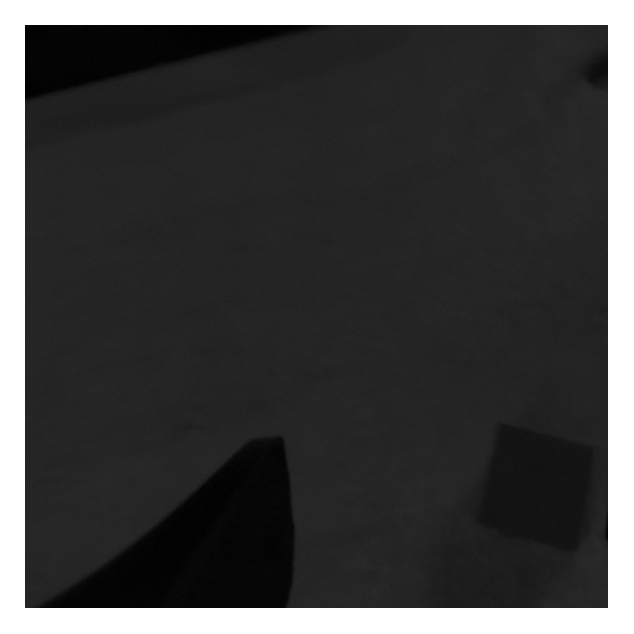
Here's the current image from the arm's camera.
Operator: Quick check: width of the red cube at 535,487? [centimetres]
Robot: Roughly 3.9 centimetres.
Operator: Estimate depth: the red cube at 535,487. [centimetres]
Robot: Depth: 28.1 centimetres.
